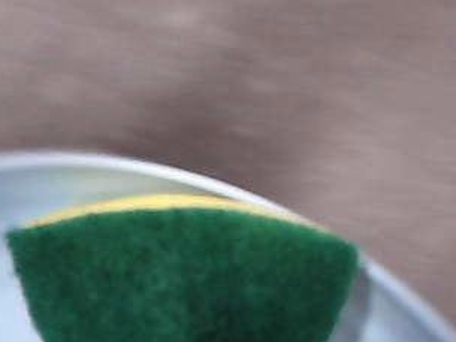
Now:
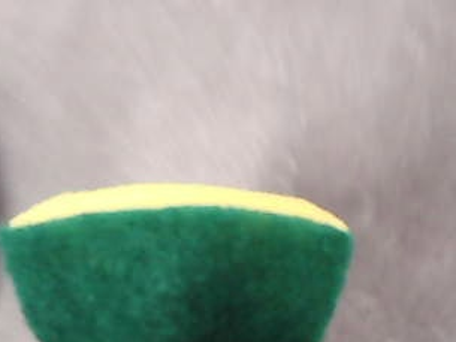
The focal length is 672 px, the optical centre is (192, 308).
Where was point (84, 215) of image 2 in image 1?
moved
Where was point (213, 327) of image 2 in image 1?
moved
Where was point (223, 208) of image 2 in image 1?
moved
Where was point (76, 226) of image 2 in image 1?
moved
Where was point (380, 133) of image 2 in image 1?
out of view
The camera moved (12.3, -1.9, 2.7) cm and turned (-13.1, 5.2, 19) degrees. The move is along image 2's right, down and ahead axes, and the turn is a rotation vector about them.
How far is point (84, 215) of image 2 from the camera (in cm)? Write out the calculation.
In image 1: it moved, so can't triangulate
Depth ≈ 13.6 cm
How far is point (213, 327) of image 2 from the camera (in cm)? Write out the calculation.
In image 1: it moved, so can't triangulate
Depth ≈ 13.1 cm
